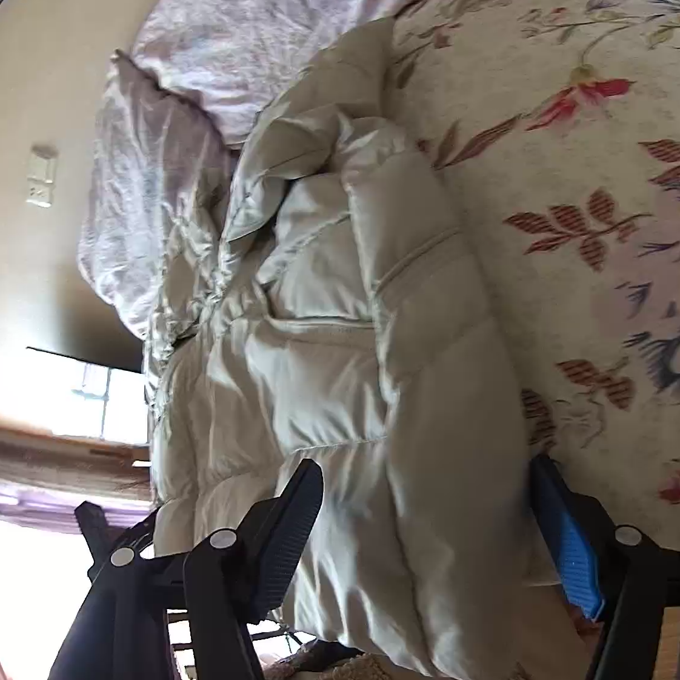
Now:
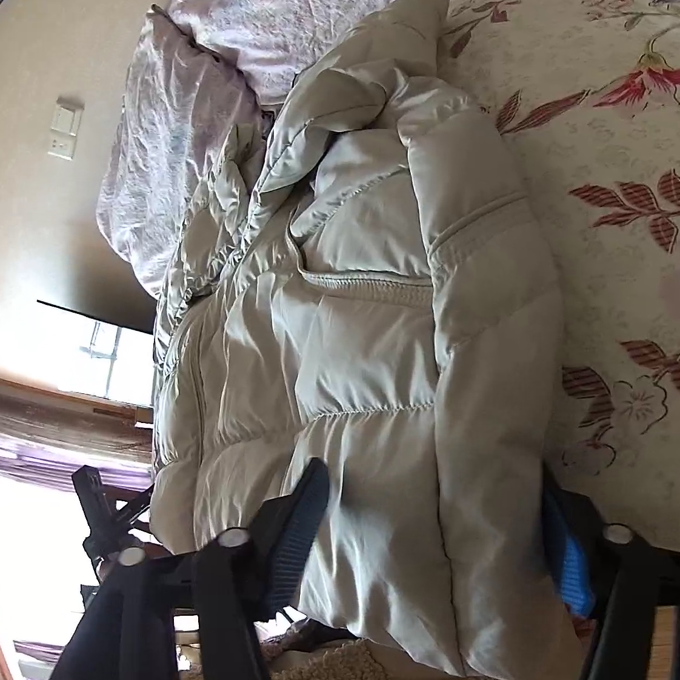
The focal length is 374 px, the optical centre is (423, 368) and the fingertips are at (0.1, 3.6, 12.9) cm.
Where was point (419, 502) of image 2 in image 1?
[378, 522]
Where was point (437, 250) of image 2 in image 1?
[378, 296]
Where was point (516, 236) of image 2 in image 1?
[449, 273]
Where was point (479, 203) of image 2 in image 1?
[413, 246]
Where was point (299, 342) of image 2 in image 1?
[272, 383]
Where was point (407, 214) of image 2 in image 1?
[353, 262]
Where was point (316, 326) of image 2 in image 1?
[284, 369]
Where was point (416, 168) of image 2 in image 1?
[357, 217]
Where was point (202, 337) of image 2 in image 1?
[188, 379]
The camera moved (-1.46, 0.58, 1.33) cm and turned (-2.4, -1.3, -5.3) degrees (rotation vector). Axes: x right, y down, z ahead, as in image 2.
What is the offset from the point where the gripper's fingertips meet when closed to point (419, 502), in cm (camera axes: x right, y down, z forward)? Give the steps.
Same point in image 1: (378, 522)
Lens distortion: small
Corrected for the turn = (378, 522) rotated by (2.4, 1.3, 5.3) degrees = (374, 499)
Disparity in x = 374 − 419 = -45 px
Pixels from centre = 374 − 423 = -49 px
Depth = (focal length × move right − pixels from centre × move ahead) ÷ disparity = (374 × (-1.46) − (-49) × 1.33) ÷ (-45) = (-546.04 − (-65.17)) ÷ (-45) = -480.87 ÷ (-45) = 10.7 cm
Right of the camera ≈ -0.1 cm
Down from the camera ≈ 4.0 cm
From the fingertips = (right, down, depth) − fingertips = (-0.1, 4.0, 10.7) − (0.1, 3.6, 12.9) = (-0.2, 0.4, -2.2) cm
Is that point where the fingertips would close? yes
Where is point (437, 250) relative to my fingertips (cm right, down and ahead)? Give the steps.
Same point in image 1: (378, 296)
Lens distortion: small
Corrected for the turn = (378, 296) rotated by (2.4, 1.3, 5.3) degrees = (394, 276)
Disparity in x = 394 − 437 = -43 px
Pixels from centre = 394 − 423 = -29 px
Depth = (focal length × move right − pixels from centre × move ahead) ÷ disparity = (374 × (-1.46) − (-29) × 1.33) ÷ (-43) = (-546.04 − (-38.57)) ÷ (-43) = -507.47 ÷ (-43) = 11.8 cm
Right of the camera ≈ 0.4 cm
Down from the camera ≈ -3.9 cm
From the fingertips = (right, down, depth) − fingertips = (0.4, -3.9, 11.8) − (0.1, 3.6, 12.9) = (0.3, -7.5, -1.1) cm
Is that point where the fingertips would close? no
